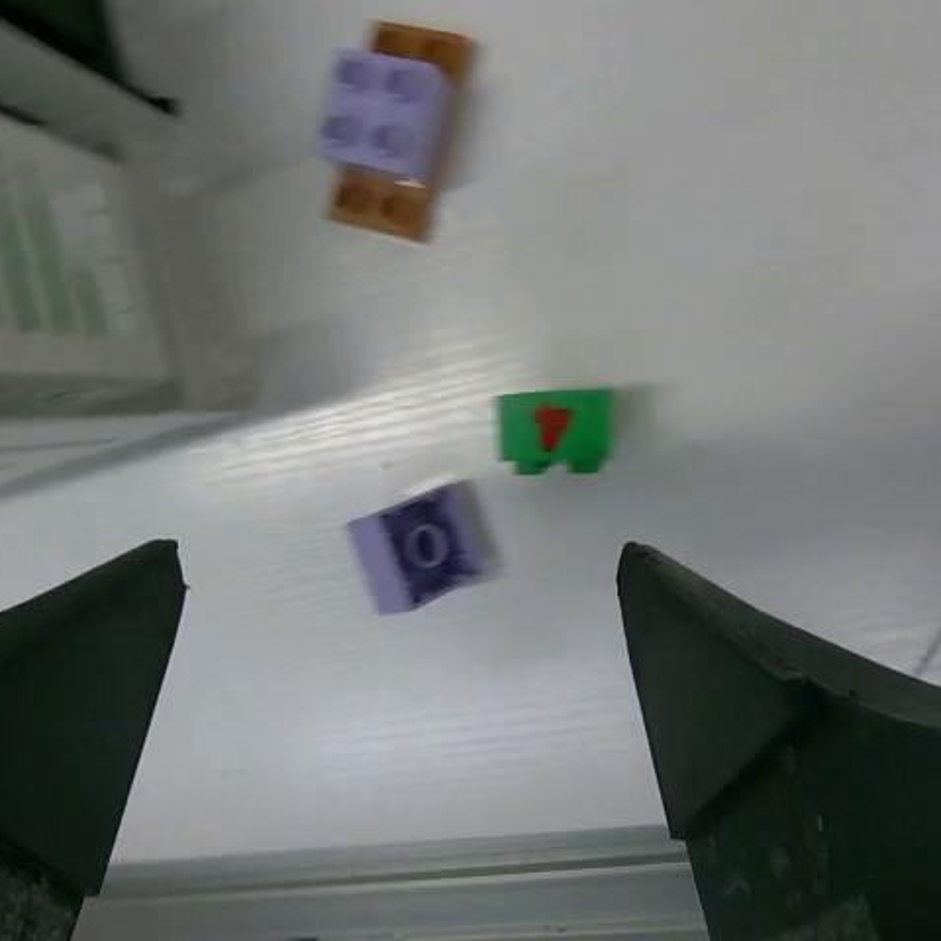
When the wrist drifts left in the image from above the green lego at column 551, row 426, is it going toward or away from the lavender lego at column 391, row 102?
toward
Suppose the picture is mirrored left-to-right. Is the green lego at column 551, row 426 then to the right or left of the lavender lego at column 391, row 102?
left
